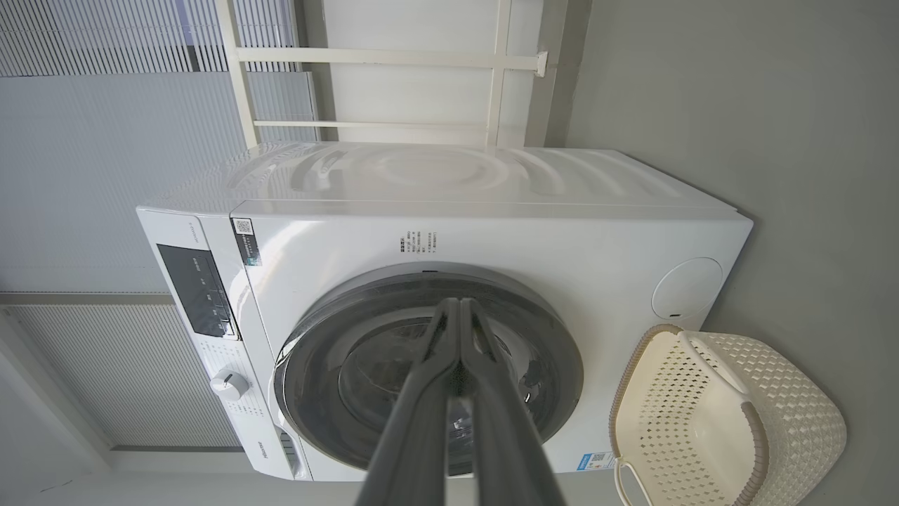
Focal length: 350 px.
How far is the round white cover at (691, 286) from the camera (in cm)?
43.9
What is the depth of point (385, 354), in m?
0.508
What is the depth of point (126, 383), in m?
1.290
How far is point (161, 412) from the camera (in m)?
1.371
